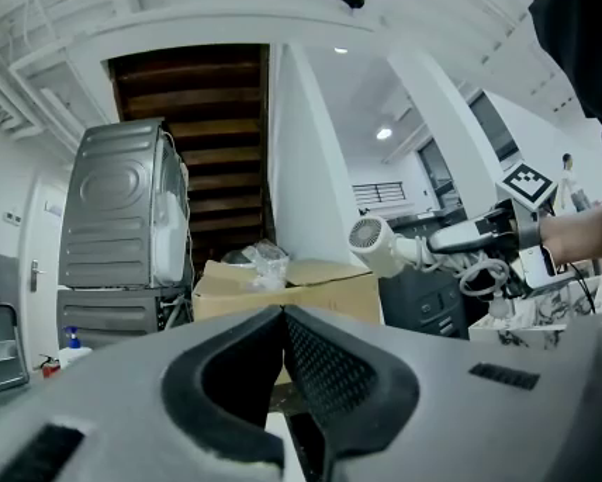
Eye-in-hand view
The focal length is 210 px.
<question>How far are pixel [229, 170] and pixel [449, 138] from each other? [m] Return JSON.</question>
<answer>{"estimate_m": 1.928}</answer>
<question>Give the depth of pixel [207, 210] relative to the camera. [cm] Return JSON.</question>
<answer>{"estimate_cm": 216.6}</answer>
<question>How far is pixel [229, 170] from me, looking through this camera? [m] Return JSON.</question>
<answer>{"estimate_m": 2.020}</answer>
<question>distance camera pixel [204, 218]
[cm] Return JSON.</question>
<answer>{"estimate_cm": 233.4}</answer>
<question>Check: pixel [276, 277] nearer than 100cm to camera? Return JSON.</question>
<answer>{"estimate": true}</answer>
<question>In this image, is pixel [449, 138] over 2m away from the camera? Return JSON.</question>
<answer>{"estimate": false}</answer>
